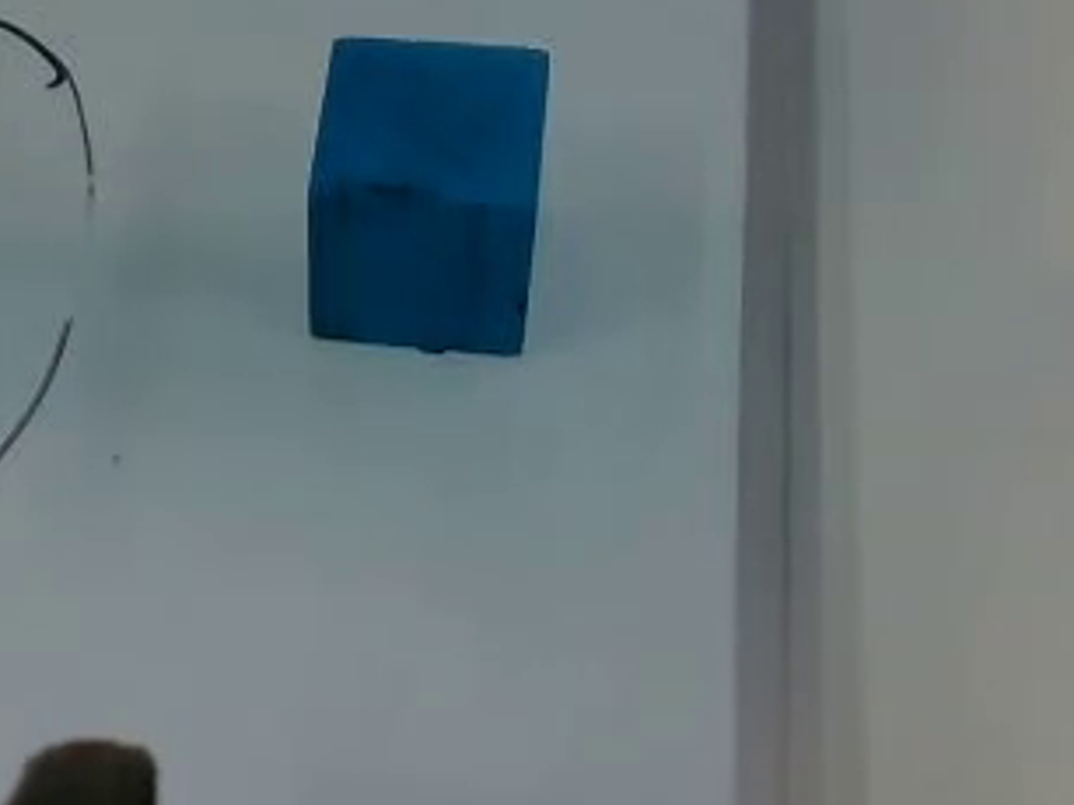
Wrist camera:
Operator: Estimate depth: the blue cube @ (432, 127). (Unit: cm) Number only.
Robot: 45.4
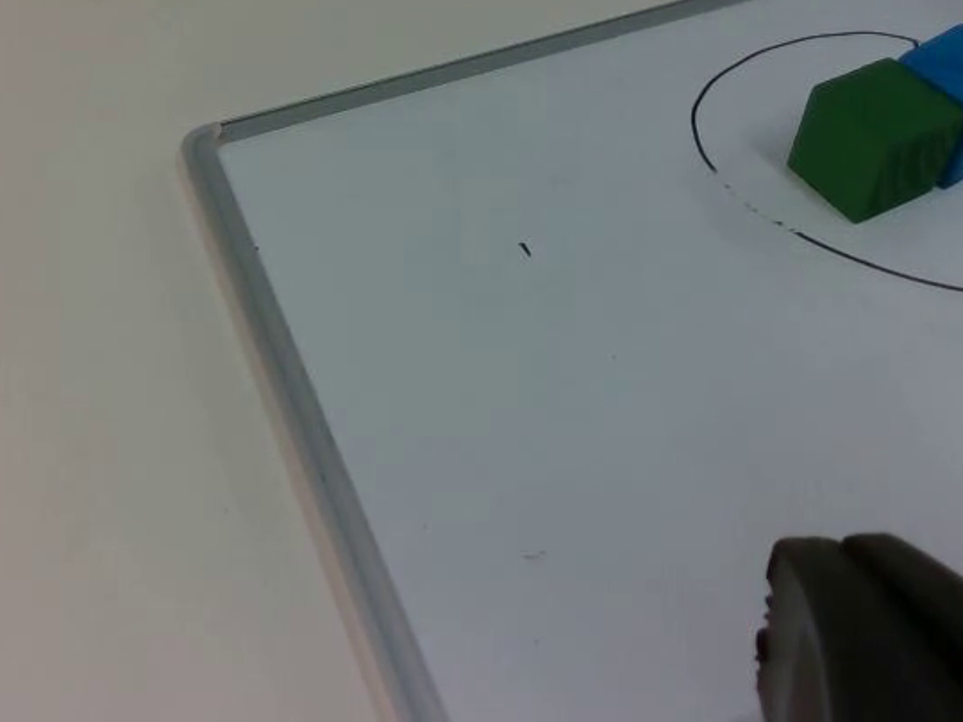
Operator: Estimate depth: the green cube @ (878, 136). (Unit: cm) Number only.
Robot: 50.4
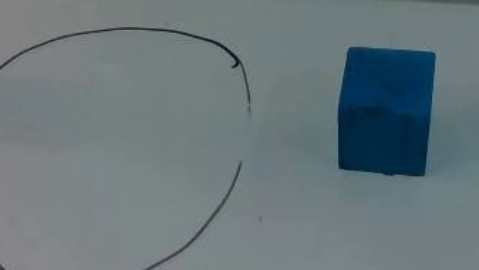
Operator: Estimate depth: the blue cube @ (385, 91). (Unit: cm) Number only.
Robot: 45.1
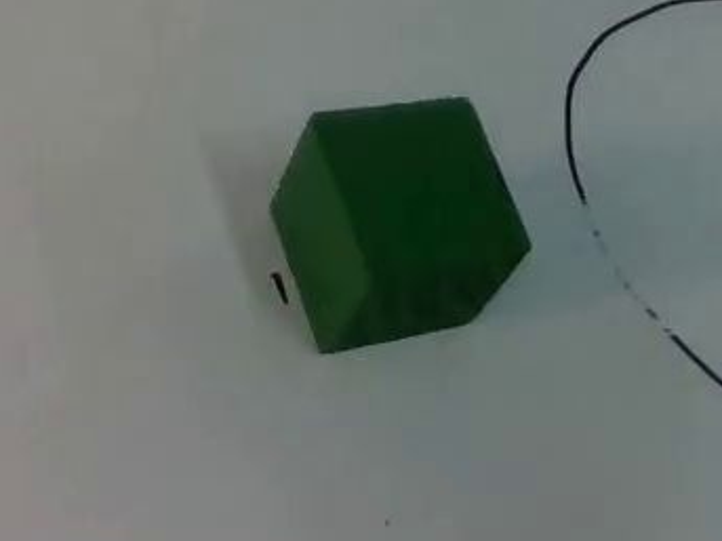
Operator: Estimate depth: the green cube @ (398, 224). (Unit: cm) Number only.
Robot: 33.6
